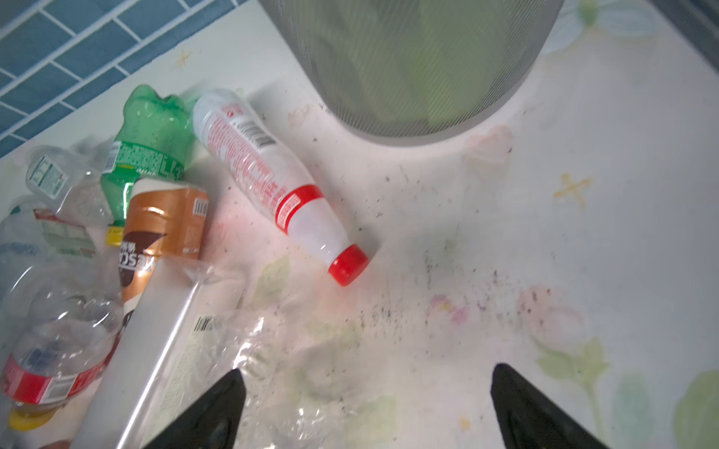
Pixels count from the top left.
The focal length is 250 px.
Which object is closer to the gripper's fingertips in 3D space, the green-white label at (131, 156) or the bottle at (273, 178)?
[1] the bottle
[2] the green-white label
1

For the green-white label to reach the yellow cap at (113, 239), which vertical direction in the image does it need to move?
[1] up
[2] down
2

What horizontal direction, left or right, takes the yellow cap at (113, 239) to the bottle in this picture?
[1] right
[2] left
1

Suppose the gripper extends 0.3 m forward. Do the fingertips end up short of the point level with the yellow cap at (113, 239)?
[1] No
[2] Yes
1

